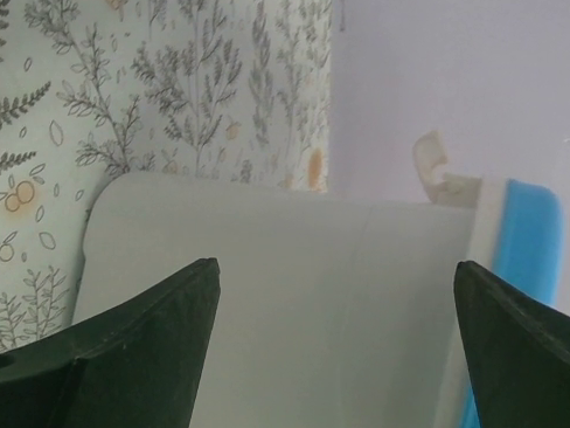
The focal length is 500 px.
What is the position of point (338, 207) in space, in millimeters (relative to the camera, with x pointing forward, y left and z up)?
(196, -21, 3)

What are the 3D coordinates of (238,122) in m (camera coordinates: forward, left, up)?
(0.351, 0.031, 0.063)

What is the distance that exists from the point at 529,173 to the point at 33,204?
43.9 cm

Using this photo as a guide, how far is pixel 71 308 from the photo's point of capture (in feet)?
0.806

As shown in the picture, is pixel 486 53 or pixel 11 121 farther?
pixel 486 53

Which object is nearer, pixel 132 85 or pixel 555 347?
pixel 555 347

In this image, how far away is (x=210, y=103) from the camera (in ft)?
1.040

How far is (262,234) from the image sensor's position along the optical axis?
20.4 centimetres

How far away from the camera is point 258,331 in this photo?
193 millimetres

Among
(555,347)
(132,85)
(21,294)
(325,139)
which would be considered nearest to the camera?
(555,347)

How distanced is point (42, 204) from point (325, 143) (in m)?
0.348

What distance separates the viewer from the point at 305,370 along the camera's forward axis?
0.186 metres

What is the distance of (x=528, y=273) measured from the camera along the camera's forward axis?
0.160 meters

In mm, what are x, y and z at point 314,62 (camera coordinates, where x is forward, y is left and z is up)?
(459, -28, 139)

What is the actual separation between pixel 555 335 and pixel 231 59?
28.4 cm

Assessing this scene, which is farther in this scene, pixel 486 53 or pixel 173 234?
pixel 486 53

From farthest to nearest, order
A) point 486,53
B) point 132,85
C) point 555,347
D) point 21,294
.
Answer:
point 486,53 → point 132,85 → point 21,294 → point 555,347

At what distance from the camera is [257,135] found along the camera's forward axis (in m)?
0.382

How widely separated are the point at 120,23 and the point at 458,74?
341 mm

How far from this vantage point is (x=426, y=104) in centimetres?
49.8

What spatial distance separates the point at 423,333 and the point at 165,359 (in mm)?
97

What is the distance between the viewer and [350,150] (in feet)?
1.836

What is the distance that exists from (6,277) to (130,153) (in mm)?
81
